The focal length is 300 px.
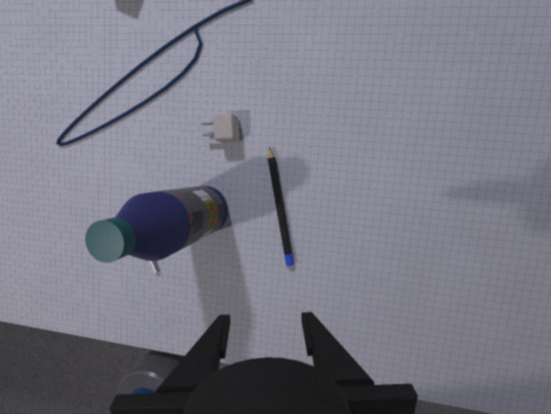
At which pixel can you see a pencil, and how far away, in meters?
(280, 208), 0.352 meters

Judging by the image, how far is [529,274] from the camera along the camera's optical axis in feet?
1.054

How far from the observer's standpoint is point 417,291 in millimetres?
344

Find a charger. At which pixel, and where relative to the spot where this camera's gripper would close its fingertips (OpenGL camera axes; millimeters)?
[225, 128], offset (-51, 145, -178)

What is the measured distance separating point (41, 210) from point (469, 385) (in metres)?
0.590

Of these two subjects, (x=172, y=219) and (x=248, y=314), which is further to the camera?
(x=248, y=314)

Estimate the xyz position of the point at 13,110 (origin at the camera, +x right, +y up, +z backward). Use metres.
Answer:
(-0.354, 0.130, -0.410)

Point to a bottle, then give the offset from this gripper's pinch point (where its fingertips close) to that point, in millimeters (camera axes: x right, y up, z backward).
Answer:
[157, 224], offset (-88, 44, -81)

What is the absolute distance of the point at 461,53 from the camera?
30.8 centimetres

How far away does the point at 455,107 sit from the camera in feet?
1.032

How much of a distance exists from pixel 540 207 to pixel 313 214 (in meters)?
0.235

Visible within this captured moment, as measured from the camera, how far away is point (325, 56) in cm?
33.1

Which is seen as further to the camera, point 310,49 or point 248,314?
point 248,314

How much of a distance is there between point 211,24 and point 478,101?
30.4 centimetres

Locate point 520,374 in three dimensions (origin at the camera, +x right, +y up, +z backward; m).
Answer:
(0.274, -0.187, -0.335)

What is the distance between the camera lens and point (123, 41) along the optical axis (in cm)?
37.1

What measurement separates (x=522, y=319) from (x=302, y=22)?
1.327 feet

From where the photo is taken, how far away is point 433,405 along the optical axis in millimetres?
1202

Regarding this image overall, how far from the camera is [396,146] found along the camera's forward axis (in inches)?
12.98
